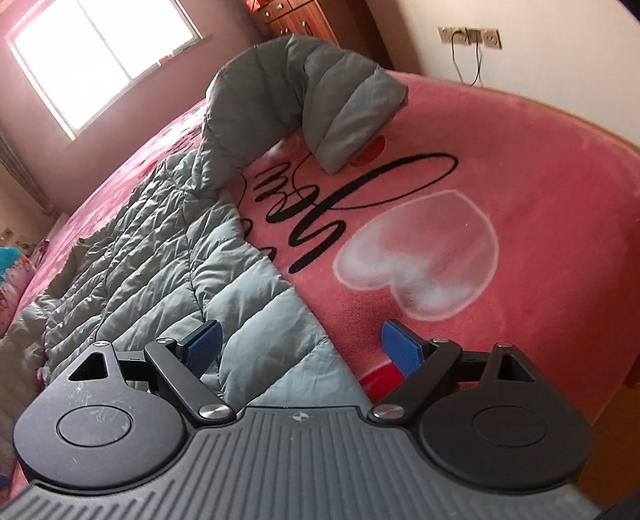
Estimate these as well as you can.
- i need the depth for the spot at (x=124, y=97)
No need to be exact.
- The depth is 74 inches.
- quick q: the spot at (x=135, y=121) under 200 inches from the cam?
- yep
- Which one is more in the foreground, the pink bedspread near (x=459, y=199) or the spot at (x=485, y=324)?
- The closer one is the spot at (x=485, y=324).
